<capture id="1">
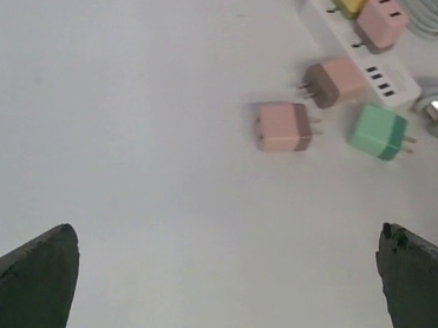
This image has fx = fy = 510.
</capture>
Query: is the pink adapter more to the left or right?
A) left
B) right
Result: B
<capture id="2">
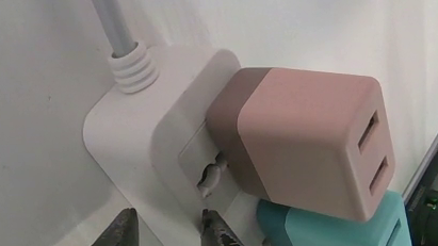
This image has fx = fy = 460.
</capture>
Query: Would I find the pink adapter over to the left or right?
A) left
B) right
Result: B
